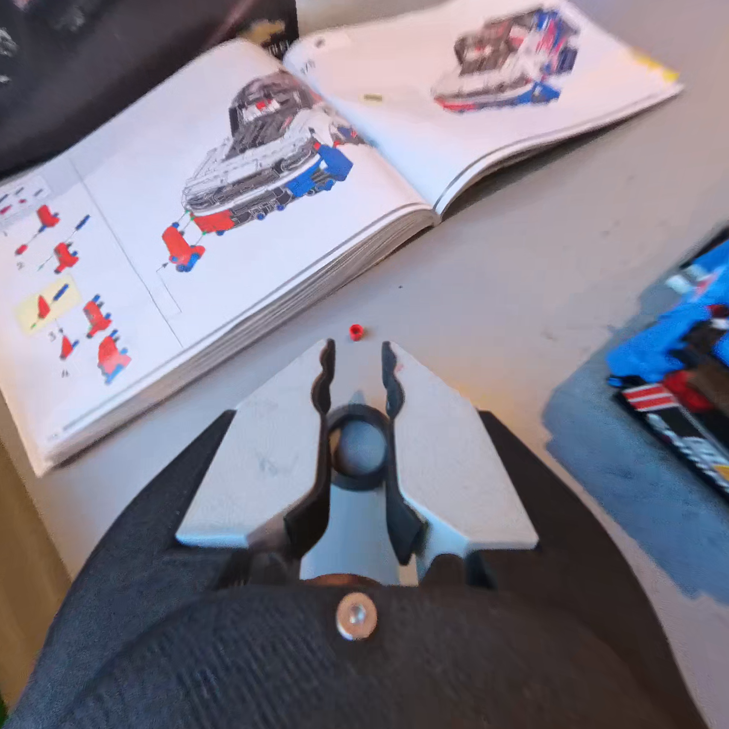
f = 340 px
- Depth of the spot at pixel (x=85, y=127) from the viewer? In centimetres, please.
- 24.8 cm
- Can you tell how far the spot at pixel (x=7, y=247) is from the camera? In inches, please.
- 8.3 in
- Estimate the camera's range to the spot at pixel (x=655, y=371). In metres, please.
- 0.140 m
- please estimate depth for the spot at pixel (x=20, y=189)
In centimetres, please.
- 22.8 cm
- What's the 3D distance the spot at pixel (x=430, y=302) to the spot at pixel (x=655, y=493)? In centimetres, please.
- 15.4 cm
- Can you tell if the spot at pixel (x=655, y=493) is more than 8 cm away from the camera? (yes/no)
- yes
